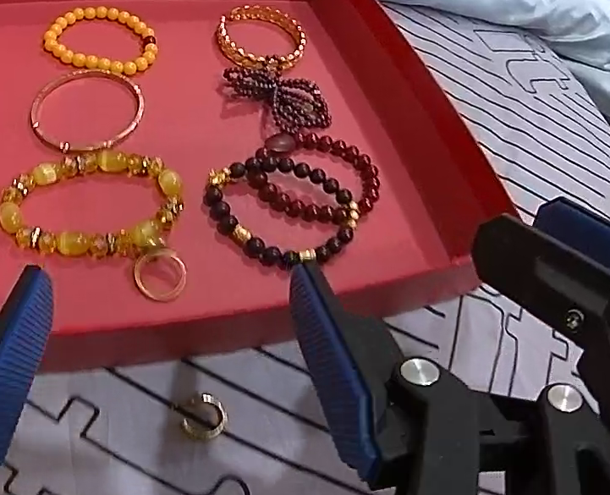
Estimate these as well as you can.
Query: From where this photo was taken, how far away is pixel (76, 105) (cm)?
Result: 23.9 centimetres, roughly.
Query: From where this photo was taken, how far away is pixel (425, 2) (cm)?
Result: 38.2 centimetres, roughly.
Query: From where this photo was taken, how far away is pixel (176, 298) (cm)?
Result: 20.7 centimetres, roughly.
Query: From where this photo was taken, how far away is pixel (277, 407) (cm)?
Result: 20.0 centimetres, roughly.
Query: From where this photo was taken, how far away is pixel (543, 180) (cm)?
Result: 32.8 centimetres, roughly.
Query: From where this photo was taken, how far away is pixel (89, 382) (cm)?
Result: 17.9 centimetres, roughly.
